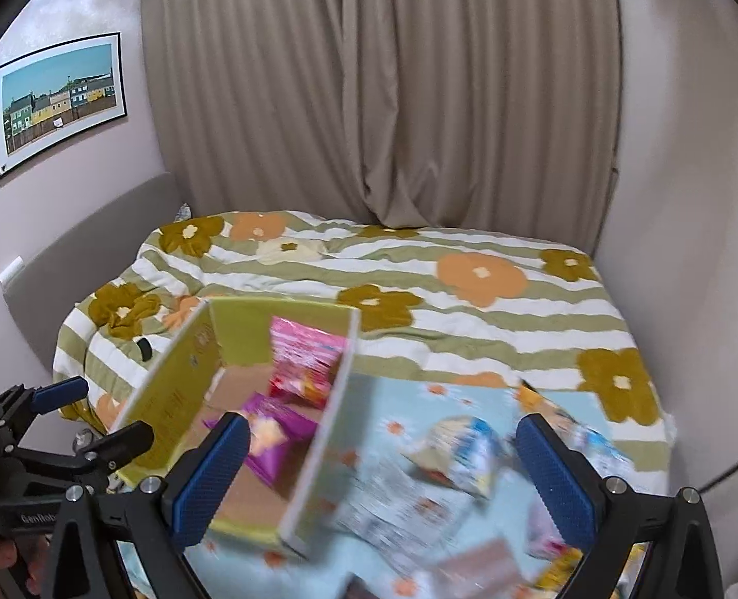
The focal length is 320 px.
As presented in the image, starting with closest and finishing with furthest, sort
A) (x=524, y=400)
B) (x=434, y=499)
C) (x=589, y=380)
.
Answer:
1. (x=434, y=499)
2. (x=524, y=400)
3. (x=589, y=380)

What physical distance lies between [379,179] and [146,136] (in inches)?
51.68

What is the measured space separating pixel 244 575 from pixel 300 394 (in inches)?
10.28

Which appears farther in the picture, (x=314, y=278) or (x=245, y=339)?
(x=314, y=278)

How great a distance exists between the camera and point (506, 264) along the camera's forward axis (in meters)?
1.020

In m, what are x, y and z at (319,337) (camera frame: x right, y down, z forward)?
(-0.071, 0.054, 0.443)

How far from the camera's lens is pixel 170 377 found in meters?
0.374

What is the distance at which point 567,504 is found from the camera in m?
0.061

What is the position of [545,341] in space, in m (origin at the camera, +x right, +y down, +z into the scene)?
(0.486, 0.108, 0.771)

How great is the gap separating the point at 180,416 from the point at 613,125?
5.528 ft

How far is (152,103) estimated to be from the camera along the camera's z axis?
116.3cm

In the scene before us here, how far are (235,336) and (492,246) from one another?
3.401 feet

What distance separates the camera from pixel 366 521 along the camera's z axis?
0.265 metres

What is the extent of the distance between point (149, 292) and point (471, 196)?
142.3 centimetres

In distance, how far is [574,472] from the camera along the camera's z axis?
0.064m

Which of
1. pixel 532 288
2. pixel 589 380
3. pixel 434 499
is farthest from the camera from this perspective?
pixel 532 288

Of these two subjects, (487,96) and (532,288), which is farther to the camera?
(487,96)

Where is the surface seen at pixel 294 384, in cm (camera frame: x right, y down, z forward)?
(-10.2, 11.4, 41.1)

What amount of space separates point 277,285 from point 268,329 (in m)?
0.623

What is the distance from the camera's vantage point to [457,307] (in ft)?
2.950

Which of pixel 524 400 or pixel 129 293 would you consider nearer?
pixel 524 400

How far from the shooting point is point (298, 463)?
0.358 meters

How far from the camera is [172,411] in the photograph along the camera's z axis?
36.9cm
